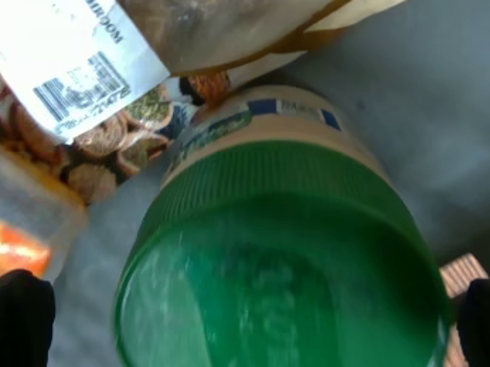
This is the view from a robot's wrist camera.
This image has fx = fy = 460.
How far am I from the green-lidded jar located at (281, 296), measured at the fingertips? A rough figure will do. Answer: 17 mm
